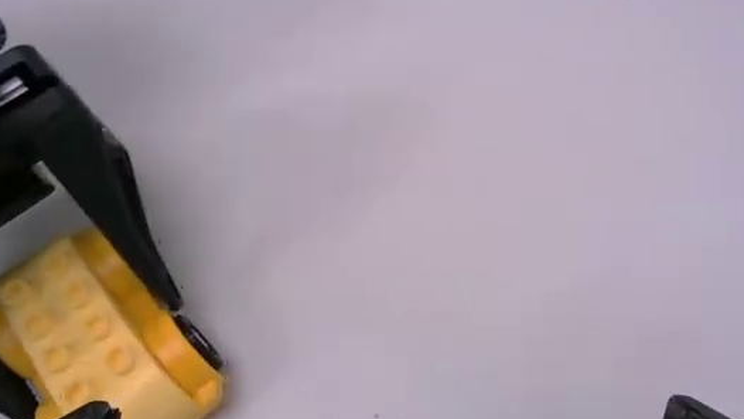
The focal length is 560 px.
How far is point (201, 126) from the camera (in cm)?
28.3
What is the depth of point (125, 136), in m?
0.282
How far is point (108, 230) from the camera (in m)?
0.193
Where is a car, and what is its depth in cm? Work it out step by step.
Pixel: (103, 356)
Opposite edges: (40, 403), (156, 300)
Size in the image = √((156 − 40)² + (403 − 300)²) = 155 px
Physical size ≈ 5.3 cm
Distance from the camera = focal length × physical size ÷ size in the image = 560 × 5.3 ÷ 155 = 19.1 cm
